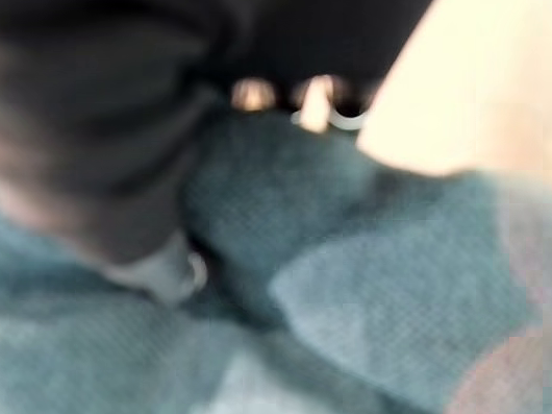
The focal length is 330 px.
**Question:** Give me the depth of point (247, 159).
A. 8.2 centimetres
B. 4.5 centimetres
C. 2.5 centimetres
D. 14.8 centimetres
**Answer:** A

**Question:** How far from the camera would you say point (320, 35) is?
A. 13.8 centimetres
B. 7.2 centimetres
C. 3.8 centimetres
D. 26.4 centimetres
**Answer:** B

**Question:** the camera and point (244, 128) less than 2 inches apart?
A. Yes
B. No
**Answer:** B

